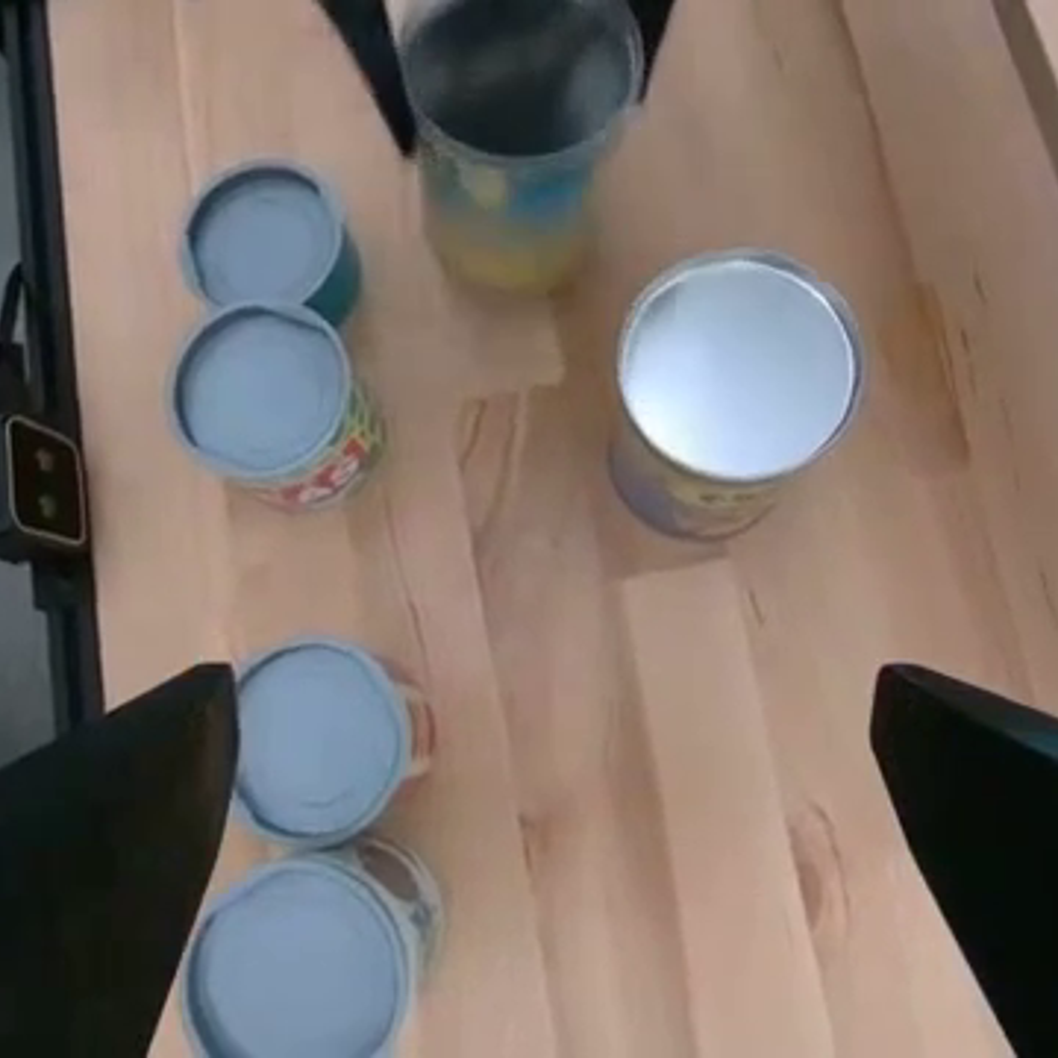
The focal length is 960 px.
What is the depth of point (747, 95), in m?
0.381
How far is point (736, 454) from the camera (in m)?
0.263
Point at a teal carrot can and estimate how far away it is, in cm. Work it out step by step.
Pixel: (524, 69)
Edge pixels: (421, 145), (612, 145)
Apparent size = 612 − 421 = 191 px
True size ≈ 5.3 cm
Distance = focal length × true size / apparent size = 960 × 5.3 / 191 = 26.6 cm
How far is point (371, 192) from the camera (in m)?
0.391
